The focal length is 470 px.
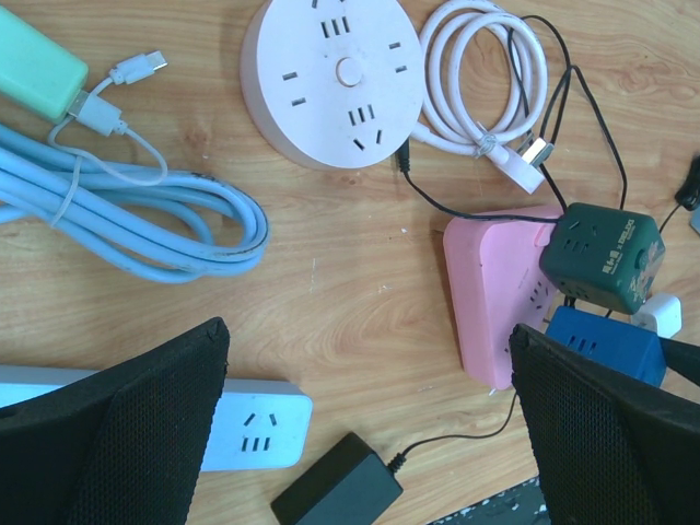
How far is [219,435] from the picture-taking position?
0.814 ft

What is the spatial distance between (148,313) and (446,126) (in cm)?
21.4

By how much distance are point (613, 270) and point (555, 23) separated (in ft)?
0.65

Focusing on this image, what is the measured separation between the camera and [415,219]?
0.32 meters

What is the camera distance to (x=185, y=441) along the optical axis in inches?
4.55

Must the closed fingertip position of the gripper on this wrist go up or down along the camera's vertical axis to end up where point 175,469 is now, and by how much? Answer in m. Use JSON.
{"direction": "down", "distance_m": 0.028}

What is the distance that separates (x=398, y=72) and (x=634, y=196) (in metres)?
0.30

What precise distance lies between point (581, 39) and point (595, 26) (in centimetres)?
2.0

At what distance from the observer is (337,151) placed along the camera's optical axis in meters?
0.25

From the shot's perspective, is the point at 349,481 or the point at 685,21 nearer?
the point at 349,481

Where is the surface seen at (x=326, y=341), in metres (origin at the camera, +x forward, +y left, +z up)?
(0.302, 0.015, -0.051)

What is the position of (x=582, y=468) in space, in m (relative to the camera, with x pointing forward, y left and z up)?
(0.093, -0.047, -0.042)

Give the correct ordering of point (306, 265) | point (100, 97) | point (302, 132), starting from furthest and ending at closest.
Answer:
point (306, 265) → point (302, 132) → point (100, 97)

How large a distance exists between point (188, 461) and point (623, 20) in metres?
0.47

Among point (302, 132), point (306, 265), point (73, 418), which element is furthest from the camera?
point (306, 265)

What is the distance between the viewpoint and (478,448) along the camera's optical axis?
386 mm

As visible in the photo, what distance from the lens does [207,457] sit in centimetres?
24.7

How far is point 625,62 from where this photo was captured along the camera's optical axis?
402 millimetres

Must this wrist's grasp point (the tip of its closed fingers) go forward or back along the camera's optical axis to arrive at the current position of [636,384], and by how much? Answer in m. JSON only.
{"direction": "back", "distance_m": 0.060}

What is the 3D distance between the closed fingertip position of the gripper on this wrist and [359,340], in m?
0.17

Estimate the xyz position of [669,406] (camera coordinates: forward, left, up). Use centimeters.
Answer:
(7.8, -5.5, -2.5)

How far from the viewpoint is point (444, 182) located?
12.88 inches

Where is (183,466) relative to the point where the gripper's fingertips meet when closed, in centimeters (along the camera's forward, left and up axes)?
(-3.4, 4.6, -2.9)

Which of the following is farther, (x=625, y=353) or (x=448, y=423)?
(x=448, y=423)

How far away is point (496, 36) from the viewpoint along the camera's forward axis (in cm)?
32.9

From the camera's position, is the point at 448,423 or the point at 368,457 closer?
the point at 368,457

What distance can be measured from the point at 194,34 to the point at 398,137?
118 mm
